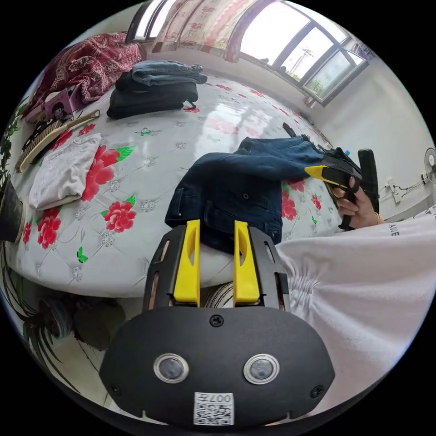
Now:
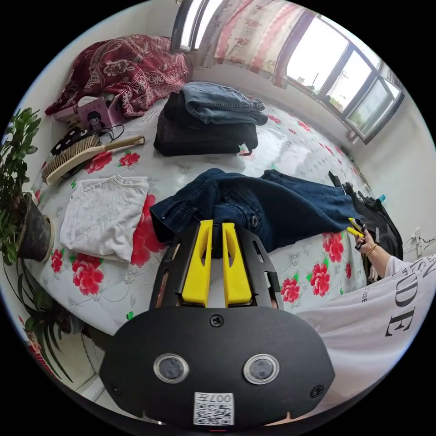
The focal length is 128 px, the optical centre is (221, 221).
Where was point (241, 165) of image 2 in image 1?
[185, 115]
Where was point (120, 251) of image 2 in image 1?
[73, 186]
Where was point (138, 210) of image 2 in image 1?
[90, 154]
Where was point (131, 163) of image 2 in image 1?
[88, 131]
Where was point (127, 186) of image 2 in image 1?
[83, 142]
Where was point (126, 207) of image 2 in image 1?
[82, 154]
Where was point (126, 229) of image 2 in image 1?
[80, 170]
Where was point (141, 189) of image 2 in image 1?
[94, 139]
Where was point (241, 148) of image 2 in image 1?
[184, 104]
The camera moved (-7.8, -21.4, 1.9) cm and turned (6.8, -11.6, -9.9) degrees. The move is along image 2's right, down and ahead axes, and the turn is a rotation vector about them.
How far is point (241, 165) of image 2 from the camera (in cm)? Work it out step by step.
In image 1: (185, 115)
Lens distortion: too large to triangulate
Depth by eye ~ 53.5 cm
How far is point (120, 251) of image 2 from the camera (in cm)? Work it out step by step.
In image 1: (73, 186)
Lens distortion: too large to triangulate
Depth by eye ~ 28.0 cm
